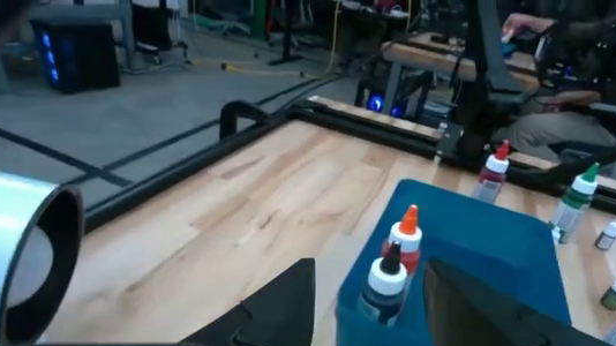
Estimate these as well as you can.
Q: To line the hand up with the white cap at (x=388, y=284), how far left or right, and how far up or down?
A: 2.6 cm right; 8.8 cm down
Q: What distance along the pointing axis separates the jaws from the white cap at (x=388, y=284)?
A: 14.3 cm
